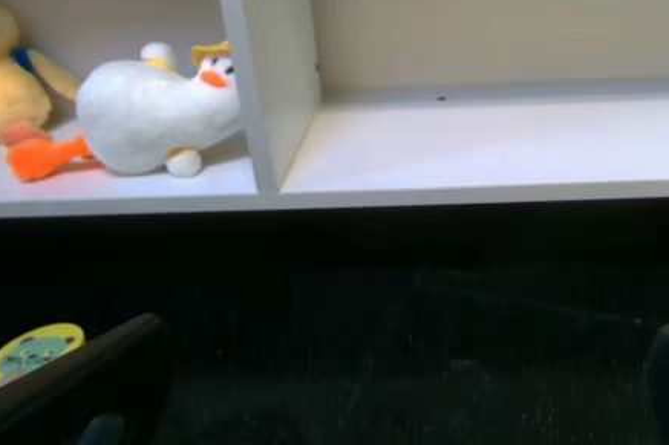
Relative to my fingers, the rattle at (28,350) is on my left.
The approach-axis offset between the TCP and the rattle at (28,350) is 14.1 centimeters.
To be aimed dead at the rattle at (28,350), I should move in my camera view down.
